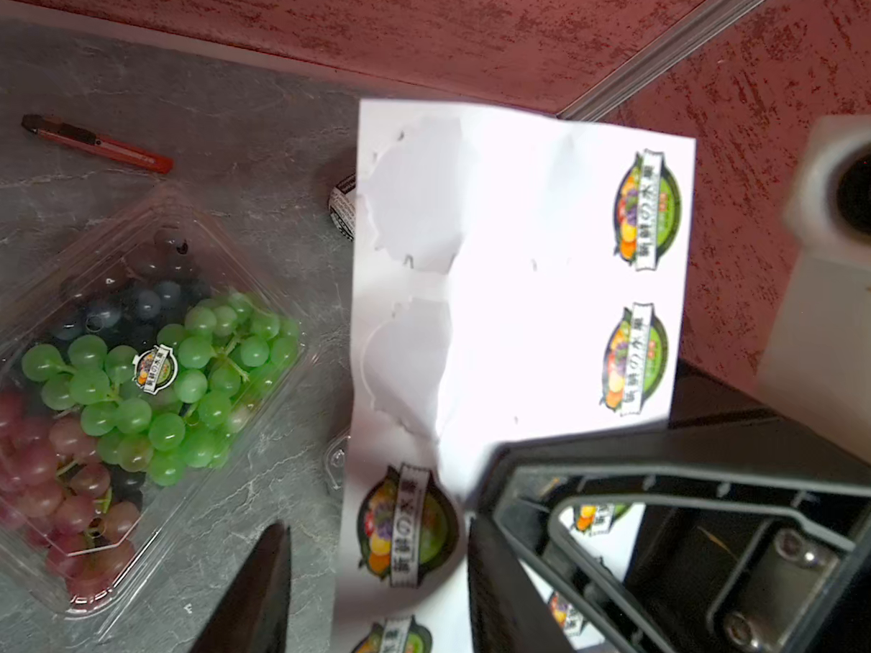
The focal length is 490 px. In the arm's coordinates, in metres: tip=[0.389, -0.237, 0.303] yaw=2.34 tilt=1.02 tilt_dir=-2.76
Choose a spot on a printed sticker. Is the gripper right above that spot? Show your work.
Printed sticker: pixel (403, 523)
Spot straight below the gripper: (380, 542)
Offset right in the picture ≈ 0.001 m
Offset up in the picture ≈ 0.004 m
Picture right, in the arm's axes = (cos(yaw), sin(yaw)) = (cos(2.34), sin(2.34)) = (-0.696, 0.718)
Picture up, in the arm's axes = (-sin(yaw), cos(yaw)) = (-0.718, -0.696)
Move = offset right × picture right + offset up × picture up = 0.001 × (-0.696, 0.718) + 0.004 × (-0.718, -0.696) = (-0.004, -0.002) m
Target = tip + move = (0.389, -0.237) + (-0.004, -0.002) = (0.385, -0.239) m
Distance to move = √((-0.004)² + (-0.002)²) = 0.004 m
Lined up (within 0.02 m)? 0.004 < 0.02, so yes
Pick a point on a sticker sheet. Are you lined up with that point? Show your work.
Sticker sheet: pixel (515, 259)
Spot straight below the gripper: (380, 542)
Offset right in the picture ≈ 0.004 m
Offset up in the picture ≈ 0.043 m
Picture right, in the arm's axes = (cos(yaw), sin(yaw)) = (cos(2.34), sin(2.34)) = (-0.696, 0.718)
Picture up, in the arm's axes = (-sin(yaw), cos(yaw)) = (-0.718, -0.696)
Move = offset right × picture right + offset up × picture up = 0.004 × (-0.696, 0.718) + 0.043 × (-0.718, -0.696) = (-0.034, -0.027) m
Target = tip + move = (0.389, -0.237) + (-0.034, -0.027) = (0.355, -0.264) m
Distance to move = √((-0.034)² + (-0.027)²) = 0.043 m
Lined up (within 0.02 m)? 0.043 ≥ 0.02, so no
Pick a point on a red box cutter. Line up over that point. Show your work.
Red box cutter: pixel (97, 143)
Spot straight below the gripper: (380, 542)
Offset right in the picture ≈ -0.087 m
Offset up in the picture ≈ 0.247 m
Picture right, in the arm's axes = (cos(yaw), sin(yaw)) = (cos(2.34), sin(2.34)) = (-0.696, 0.718)
Picture up, in the arm's axes = (-sin(yaw), cos(yaw)) = (-0.718, -0.696)
Move = offset right × picture right + offset up × picture up = -0.087 × (-0.696, 0.718) + 0.247 × (-0.718, -0.696) = (-0.117, -0.234) m
Target = tip + move = (0.389, -0.237) + (-0.117, -0.234) = (0.272, -0.471) m
Distance to move = √((-0.117)² + (-0.234)²) = 0.262 m
Lined up before moving (within 0.02 m)? 0.262 ≥ 0.02, so no
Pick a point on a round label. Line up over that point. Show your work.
Round label: pixel (154, 367)
Spot straight below the gripper: (380, 542)
Offset right in the picture ≈ -0.027 m
Offset up in the picture ≈ 0.073 m
Picture right, in the arm's axes = (cos(yaw), sin(yaw)) = (cos(2.34), sin(2.34)) = (-0.696, 0.718)
Picture up, in the arm's axes = (-sin(yaw), cos(yaw)) = (-0.718, -0.696)
Move = offset right × picture right + offset up × picture up = -0.027 × (-0.696, 0.718) + 0.073 × (-0.718, -0.696) = (-0.034, -0.070) m
Target = tip + move = (0.389, -0.237) + (-0.034, -0.070) = (0.355, -0.307) m
Distance to move = √((-0.034)² + (-0.070)²) = 0.078 m
Lined up before moving (within 0.02 m)? 0.078 ≥ 0.02, so no
